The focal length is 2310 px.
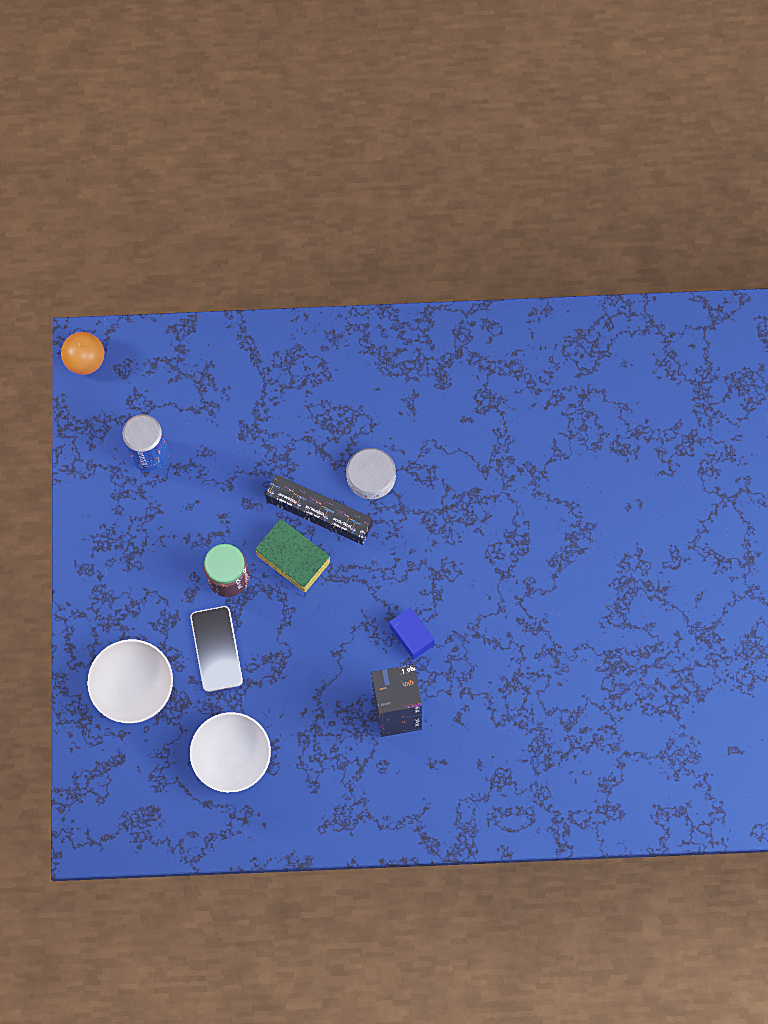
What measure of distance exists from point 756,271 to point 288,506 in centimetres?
146.3

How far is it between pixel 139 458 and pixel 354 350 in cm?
43.4

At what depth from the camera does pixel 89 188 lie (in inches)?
197.20

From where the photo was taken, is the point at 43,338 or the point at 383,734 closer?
the point at 383,734

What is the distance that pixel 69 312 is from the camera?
16.162 feet

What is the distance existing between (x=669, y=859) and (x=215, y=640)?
1177 millimetres

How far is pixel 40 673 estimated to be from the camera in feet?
15.417

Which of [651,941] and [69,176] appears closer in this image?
[651,941]

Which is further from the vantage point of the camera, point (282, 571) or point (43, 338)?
point (43, 338)

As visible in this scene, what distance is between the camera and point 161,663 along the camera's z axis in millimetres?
3880

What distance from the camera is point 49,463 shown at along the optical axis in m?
4.829

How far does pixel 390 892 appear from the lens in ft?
14.964

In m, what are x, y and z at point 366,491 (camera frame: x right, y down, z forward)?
(-0.030, -0.035, 3.954)

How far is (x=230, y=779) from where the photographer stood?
12.605 feet

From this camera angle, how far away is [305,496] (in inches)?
155.22

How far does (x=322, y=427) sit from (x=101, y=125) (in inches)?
52.87

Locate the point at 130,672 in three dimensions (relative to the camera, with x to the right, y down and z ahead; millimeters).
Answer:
(-429, 272, 3900)
